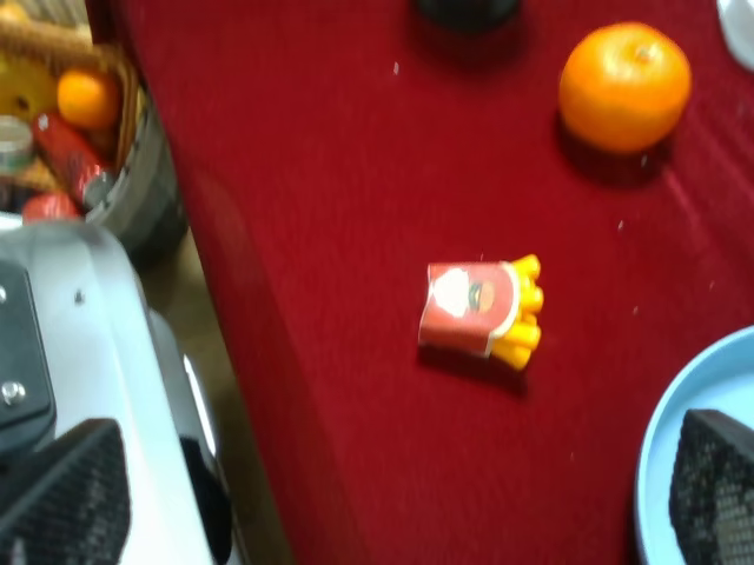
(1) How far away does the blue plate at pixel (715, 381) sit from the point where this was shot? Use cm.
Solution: 37.3
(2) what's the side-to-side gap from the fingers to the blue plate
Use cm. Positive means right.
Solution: 17.7
